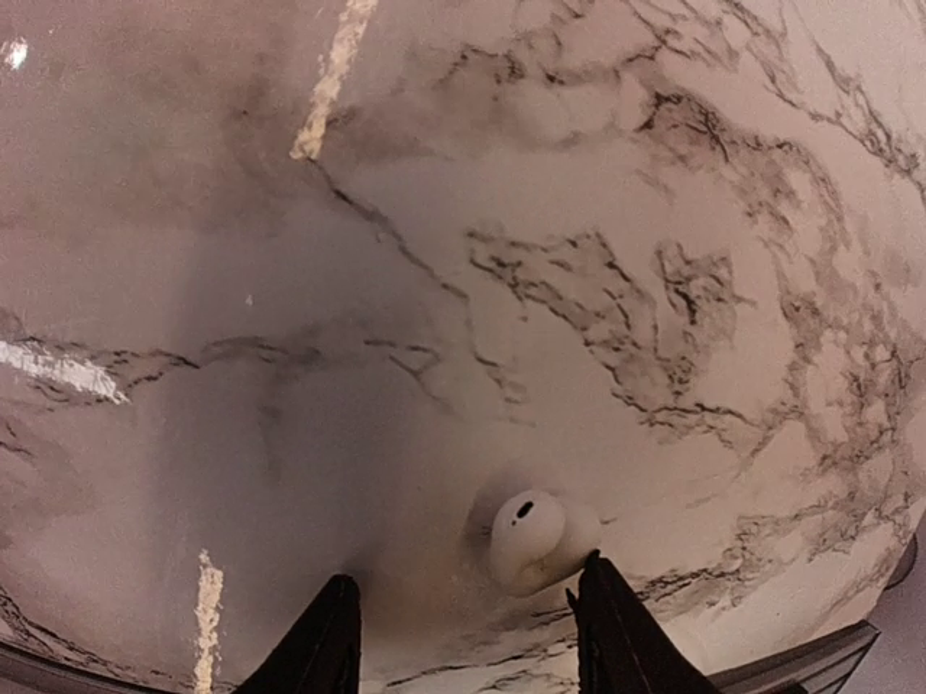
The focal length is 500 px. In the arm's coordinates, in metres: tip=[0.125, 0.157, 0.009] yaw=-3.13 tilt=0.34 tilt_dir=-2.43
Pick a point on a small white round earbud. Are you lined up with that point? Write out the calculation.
Small white round earbud: pixel (544, 535)
Where the gripper would land: (448, 578)
Error right in the picture ~ 0.018 m
Error up in the picture ~ 0.013 m
Picture right, in the arm's axes = (cos(yaw), sin(yaw)) = (cos(-3.13), sin(-3.13)) = (-1.000, -0.012)
Picture up, in the arm's axes = (-sin(yaw), cos(yaw)) = (0.012, -1.000)
Move = error right * picture right + error up * picture up = 0.018 * (-1.000, -0.012) + 0.013 * (0.012, -1.000) = (-0.018, -0.013) m
Goal = tip + move = (0.125, 0.157) + (-0.018, -0.013) = (0.107, 0.144) m
Distance to move = sqrt((-0.018)**2 + (-0.013)**2) = 0.022 m
Lined up (within 0.02 m)? 0.022 >= 0.02, so no
